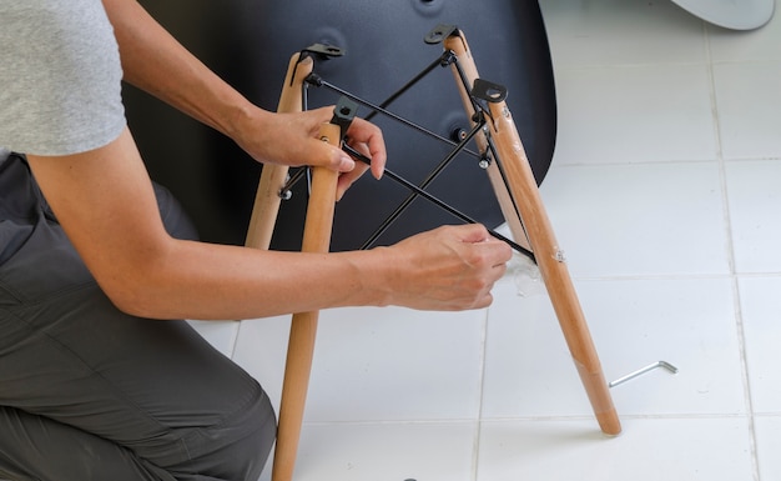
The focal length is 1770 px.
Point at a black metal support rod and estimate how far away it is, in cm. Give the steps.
Pixel: (441, 203)
Edges: (343, 148), (533, 257)
Span in the image = √((533 - 343)² + (257 - 148)²) = 219 px
True span ≈ 23.2 cm
Distance = focal length × true span / span in the image = 1770 × 23.2 / 219 = 187.5 cm
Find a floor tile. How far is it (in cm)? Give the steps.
Pixel: (620, 349)
Edges: (485, 359), (737, 344)
Span in the image = √((737 - 485)² + (359 - 344)²) = 252 px
True span ≈ 28.3 cm
Distance = focal length × true span / span in the image = 1770 × 28.3 / 252 = 198.8 cm
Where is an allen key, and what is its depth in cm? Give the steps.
Pixel: (644, 371)
Edges: (608, 384), (673, 365)
Span in the image = √((673 - 608)² + (384 - 365)²) = 68 px
True span ≈ 7.4 cm
Distance = focal length × true span / span in the image = 1770 × 7.4 / 68 = 192.6 cm
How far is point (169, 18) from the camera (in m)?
2.064
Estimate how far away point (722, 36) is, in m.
2.508
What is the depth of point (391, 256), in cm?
165.8
